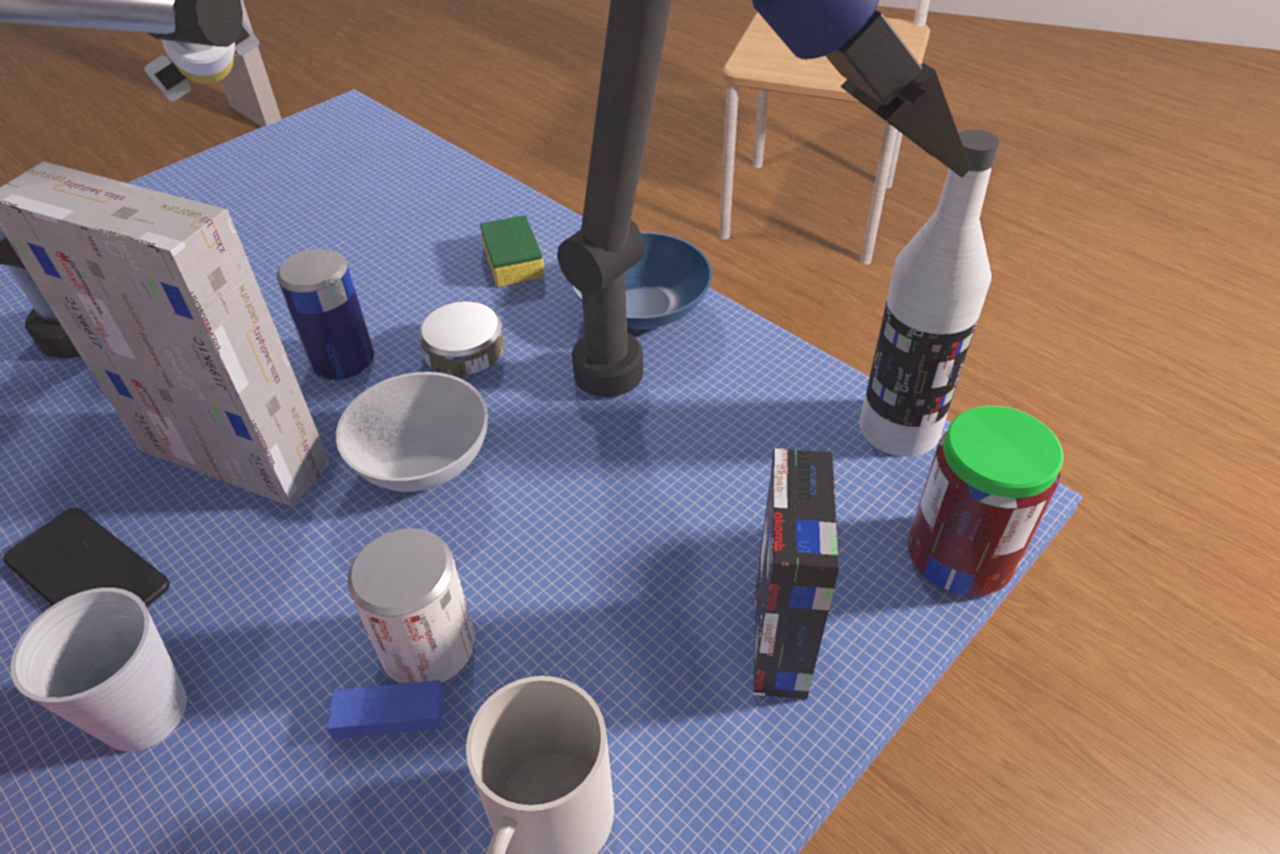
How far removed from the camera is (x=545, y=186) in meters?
2.640

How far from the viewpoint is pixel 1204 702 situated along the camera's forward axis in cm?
150.7

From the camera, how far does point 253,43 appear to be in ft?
3.409

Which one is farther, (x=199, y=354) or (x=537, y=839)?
(x=199, y=354)

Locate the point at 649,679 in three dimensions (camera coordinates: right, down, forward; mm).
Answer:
(7, 193, 695)

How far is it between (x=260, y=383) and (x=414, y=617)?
0.826 ft

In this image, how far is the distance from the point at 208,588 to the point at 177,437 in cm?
14.8

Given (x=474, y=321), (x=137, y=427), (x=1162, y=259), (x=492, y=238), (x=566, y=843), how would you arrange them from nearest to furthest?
(x=566, y=843)
(x=137, y=427)
(x=474, y=321)
(x=492, y=238)
(x=1162, y=259)

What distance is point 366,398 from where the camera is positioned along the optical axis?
0.848 m

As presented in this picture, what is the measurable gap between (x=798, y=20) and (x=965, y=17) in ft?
11.227

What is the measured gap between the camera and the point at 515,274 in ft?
3.372

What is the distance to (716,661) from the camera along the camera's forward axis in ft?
2.310

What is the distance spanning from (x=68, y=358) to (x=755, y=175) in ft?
6.734

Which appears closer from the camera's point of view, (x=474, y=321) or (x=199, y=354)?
(x=199, y=354)

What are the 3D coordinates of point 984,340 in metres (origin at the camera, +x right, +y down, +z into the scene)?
(0.813, -0.204, 2.140)

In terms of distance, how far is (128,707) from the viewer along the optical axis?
2.027 feet

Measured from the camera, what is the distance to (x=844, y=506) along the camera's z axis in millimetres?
807
